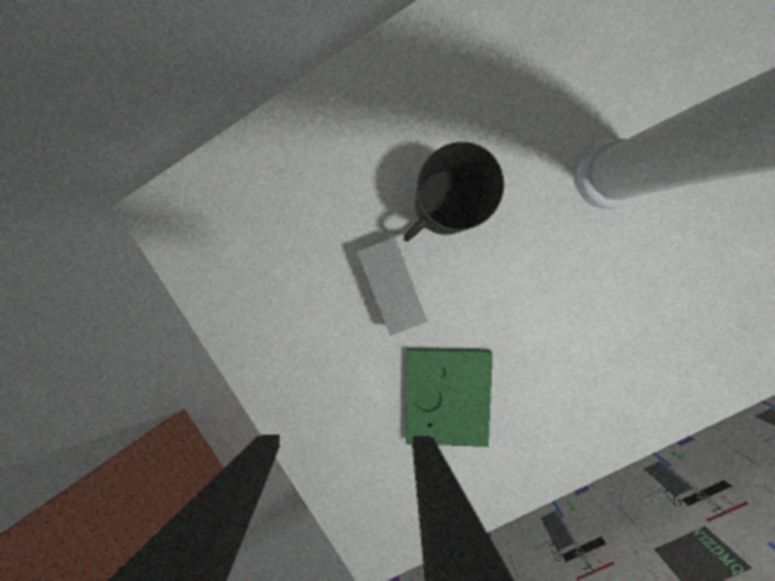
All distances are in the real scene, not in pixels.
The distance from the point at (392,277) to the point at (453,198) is 5.9 in.
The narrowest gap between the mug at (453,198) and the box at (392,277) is 0.3 in.
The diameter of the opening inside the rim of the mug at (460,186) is 3.6 in.
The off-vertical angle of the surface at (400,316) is 90°.
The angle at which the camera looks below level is 83°.
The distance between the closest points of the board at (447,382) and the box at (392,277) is 1.5 in.
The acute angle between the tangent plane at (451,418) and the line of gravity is 90°.
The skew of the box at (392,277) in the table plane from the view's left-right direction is 69°.
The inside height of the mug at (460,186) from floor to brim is 4.2 in.
